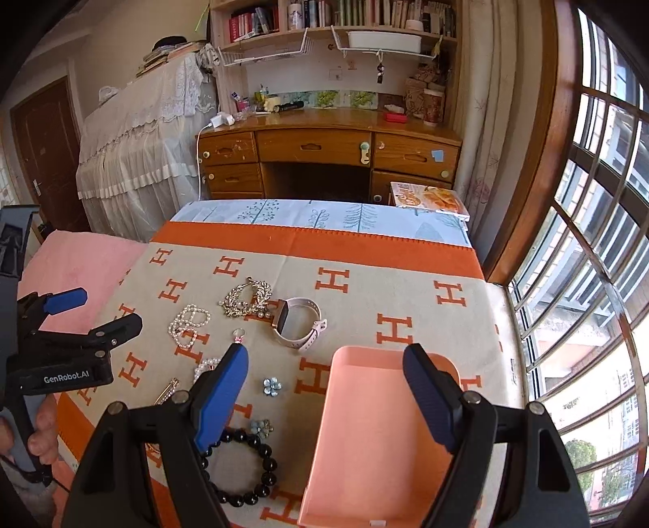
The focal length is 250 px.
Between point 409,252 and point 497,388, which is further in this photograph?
point 409,252

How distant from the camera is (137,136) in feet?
3.04

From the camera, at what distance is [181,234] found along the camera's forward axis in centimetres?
46.1

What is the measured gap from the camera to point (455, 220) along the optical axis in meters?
0.47

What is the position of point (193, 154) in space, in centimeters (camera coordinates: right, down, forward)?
(-70.7, -67.1, 107.2)

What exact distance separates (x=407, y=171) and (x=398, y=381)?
85.8cm

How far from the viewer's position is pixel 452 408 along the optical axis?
0.07m

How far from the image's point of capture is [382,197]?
986 millimetres

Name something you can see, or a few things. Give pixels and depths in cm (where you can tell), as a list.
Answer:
- pale pink watch [297, 322]: 31.0 cm
- pink tray [365, 446]: 20.4 cm
- black bead bracelet [243, 466]

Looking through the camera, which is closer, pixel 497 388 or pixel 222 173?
pixel 497 388

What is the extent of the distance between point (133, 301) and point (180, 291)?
10.5 centimetres

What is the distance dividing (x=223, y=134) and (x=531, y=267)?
1.38 metres

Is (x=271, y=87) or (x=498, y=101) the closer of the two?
(x=498, y=101)

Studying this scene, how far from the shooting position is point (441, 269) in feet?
1.20

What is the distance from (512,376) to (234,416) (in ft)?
2.45

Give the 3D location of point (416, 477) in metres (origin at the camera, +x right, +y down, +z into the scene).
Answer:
(0.089, 0.192, 0.173)

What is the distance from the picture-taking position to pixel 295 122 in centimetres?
87.3

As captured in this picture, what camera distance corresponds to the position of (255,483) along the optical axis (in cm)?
17.8
